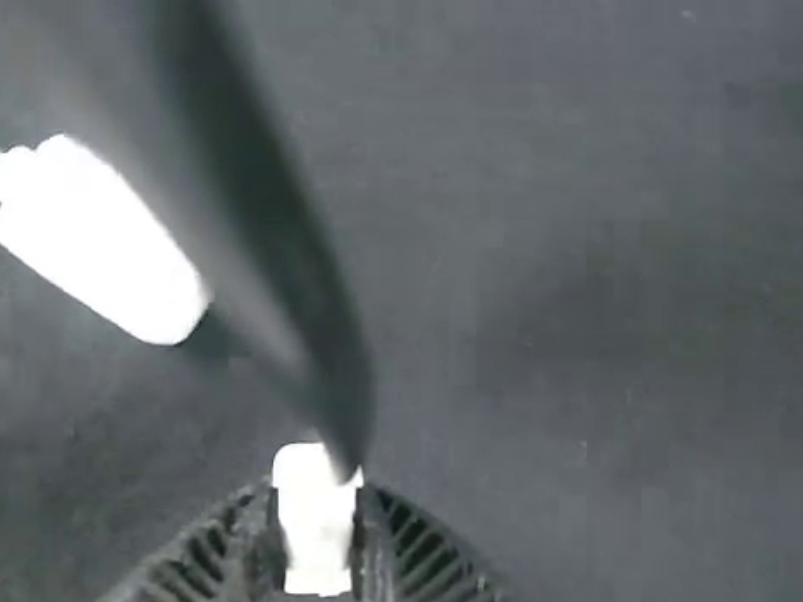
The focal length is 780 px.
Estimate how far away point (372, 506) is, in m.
0.125
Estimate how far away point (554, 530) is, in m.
0.204
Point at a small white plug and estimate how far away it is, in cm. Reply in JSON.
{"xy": [315, 499], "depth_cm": 12.2}
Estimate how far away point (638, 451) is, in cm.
20.3
